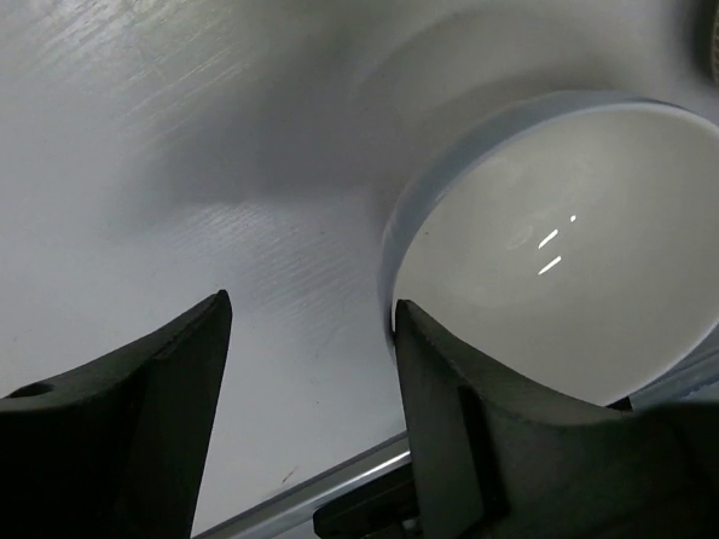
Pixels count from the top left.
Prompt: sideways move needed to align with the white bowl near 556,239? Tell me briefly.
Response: Probably 9.5 cm right.

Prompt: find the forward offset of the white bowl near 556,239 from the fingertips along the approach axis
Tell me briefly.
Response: I'd say 4.3 cm.

